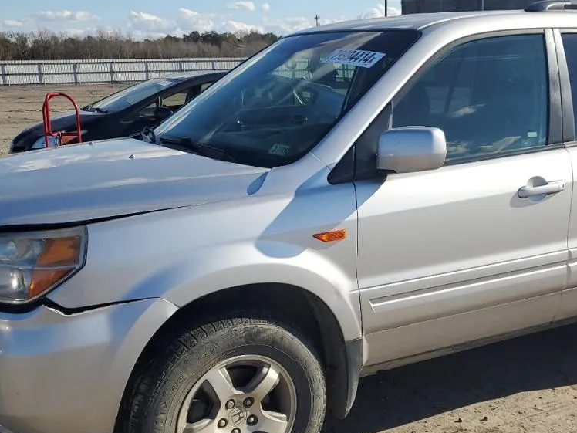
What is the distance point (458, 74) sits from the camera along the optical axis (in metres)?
3.65

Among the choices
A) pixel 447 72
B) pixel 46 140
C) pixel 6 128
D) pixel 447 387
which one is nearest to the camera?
pixel 447 72

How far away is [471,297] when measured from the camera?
3.61 meters

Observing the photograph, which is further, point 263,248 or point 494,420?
point 494,420

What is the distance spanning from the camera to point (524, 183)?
12.0 ft

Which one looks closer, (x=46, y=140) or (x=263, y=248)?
(x=263, y=248)

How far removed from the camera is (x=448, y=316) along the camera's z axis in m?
3.60

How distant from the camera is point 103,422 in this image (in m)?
2.92

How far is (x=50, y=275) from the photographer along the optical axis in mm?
2807

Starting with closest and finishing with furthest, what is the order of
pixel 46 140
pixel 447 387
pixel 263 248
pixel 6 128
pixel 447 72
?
pixel 263 248
pixel 447 72
pixel 447 387
pixel 46 140
pixel 6 128

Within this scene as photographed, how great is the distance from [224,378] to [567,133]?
2.04 meters

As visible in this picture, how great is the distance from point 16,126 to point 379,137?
1806 cm

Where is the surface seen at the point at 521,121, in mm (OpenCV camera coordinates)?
(1099, -450, 3775)

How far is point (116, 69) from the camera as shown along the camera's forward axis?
39971 mm

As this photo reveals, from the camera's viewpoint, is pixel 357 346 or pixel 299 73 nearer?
pixel 357 346

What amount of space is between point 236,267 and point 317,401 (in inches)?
28.1

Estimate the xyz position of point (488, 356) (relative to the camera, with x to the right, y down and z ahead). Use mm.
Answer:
(1216, 848, 4829)

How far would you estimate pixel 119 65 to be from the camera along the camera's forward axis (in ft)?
131

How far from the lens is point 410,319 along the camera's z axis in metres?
3.49

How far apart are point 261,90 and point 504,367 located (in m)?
2.14

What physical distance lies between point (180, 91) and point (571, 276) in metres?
7.51

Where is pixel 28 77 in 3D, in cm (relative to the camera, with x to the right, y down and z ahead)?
(-1195, -641, 3896)

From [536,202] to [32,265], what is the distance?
220 cm
